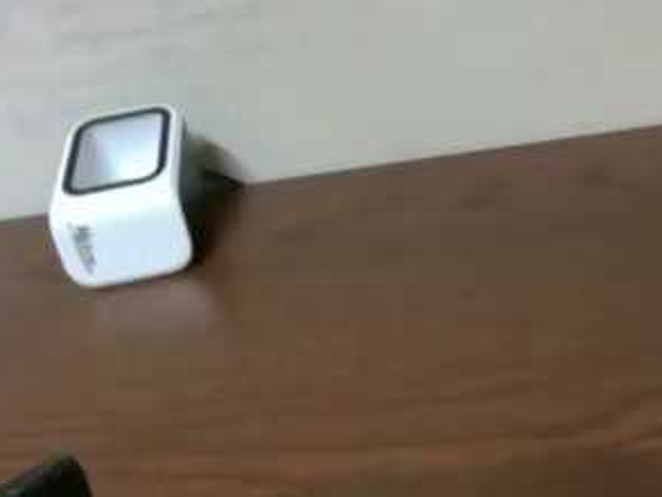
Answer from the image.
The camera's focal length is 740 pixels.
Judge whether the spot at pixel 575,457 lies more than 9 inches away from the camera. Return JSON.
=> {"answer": true}
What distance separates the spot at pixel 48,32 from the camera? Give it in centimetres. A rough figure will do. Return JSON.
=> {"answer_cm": 59}
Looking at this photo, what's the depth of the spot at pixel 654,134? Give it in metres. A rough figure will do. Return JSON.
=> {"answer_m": 0.54}
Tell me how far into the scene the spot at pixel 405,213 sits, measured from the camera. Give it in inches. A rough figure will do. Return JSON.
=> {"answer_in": 20}
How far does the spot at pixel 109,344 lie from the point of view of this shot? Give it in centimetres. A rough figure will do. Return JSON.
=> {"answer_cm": 47}
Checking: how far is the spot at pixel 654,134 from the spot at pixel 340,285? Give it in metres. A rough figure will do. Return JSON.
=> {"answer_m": 0.28}
